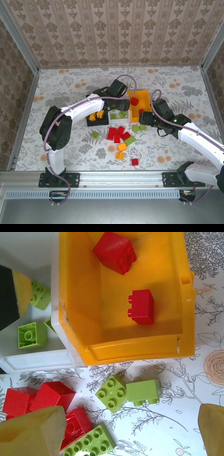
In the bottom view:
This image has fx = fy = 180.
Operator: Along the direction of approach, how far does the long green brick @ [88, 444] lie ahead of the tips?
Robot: 7.4 centimetres
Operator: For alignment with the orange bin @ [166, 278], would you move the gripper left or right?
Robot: right
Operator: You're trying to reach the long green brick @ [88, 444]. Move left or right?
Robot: left
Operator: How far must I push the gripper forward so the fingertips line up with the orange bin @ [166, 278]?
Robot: 16.9 centimetres
